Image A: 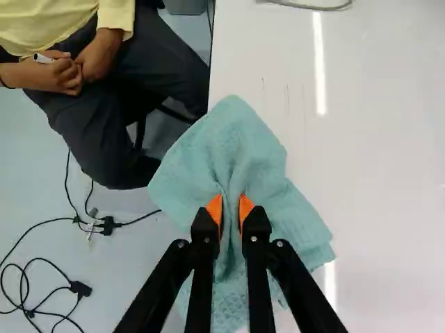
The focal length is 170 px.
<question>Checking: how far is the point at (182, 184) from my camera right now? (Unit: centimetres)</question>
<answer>19.5 cm</answer>
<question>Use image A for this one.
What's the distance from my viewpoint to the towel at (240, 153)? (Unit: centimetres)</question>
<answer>19.3 cm</answer>
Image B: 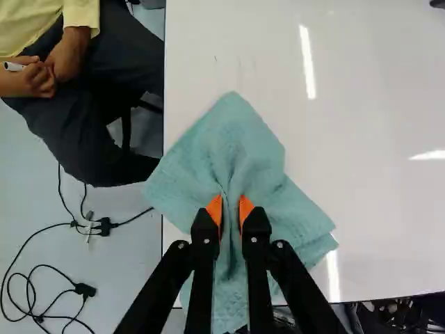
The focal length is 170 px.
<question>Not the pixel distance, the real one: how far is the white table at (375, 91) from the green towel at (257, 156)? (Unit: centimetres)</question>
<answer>19.8 cm</answer>
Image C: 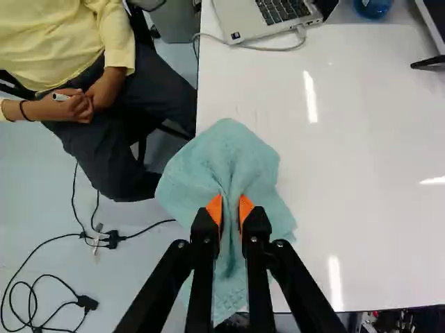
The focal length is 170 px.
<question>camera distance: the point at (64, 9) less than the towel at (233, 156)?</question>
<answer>no</answer>
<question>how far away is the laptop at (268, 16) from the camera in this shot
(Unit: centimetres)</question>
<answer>36.9 cm</answer>
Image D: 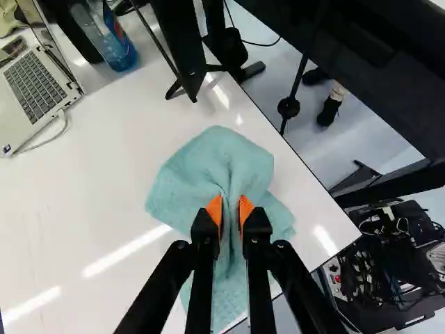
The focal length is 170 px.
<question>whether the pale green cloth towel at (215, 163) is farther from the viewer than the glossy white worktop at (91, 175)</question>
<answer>no</answer>
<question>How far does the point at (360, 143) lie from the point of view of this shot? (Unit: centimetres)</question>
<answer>110.9 cm</answer>
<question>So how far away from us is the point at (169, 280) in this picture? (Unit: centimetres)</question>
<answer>10.2 cm</answer>
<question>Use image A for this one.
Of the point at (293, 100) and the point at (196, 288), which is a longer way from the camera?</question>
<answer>the point at (293, 100)</answer>
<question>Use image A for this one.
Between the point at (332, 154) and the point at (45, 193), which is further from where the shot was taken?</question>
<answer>the point at (45, 193)</answer>
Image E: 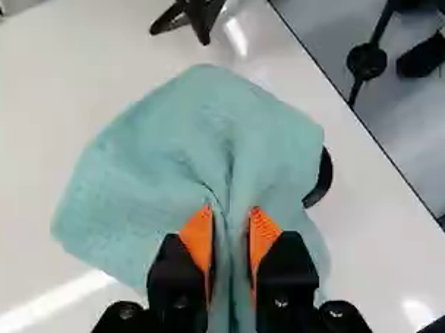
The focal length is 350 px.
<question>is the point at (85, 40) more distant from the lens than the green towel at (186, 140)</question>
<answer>yes</answer>
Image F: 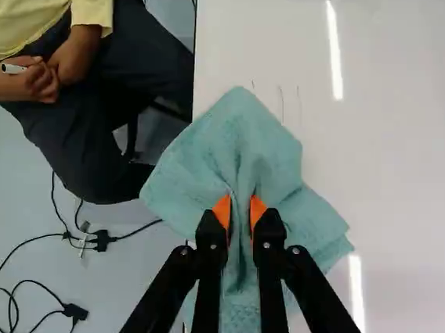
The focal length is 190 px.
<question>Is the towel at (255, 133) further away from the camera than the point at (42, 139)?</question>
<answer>no</answer>
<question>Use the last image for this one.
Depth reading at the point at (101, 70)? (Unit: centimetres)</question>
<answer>52.1 cm</answer>
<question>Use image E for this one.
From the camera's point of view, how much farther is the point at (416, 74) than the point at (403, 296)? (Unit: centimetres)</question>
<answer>90.8 cm</answer>
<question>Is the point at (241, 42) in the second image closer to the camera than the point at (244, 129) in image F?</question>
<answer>no</answer>
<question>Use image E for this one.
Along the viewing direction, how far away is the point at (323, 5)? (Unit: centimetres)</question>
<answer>140.8 cm</answer>
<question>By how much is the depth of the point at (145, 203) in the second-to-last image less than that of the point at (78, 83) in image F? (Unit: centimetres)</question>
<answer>30.7 cm</answer>
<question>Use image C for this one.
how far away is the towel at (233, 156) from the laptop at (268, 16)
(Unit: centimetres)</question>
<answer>38.0 cm</answer>
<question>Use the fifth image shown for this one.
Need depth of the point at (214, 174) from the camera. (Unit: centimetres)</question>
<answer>21.1 cm</answer>
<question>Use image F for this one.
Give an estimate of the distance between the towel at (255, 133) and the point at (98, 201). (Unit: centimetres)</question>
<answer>49.9 cm</answer>
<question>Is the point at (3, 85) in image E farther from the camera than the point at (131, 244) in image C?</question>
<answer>no</answer>
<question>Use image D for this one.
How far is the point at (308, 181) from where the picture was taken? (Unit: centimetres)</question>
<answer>28.7 cm</answer>
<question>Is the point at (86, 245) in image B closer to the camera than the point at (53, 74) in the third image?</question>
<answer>no</answer>
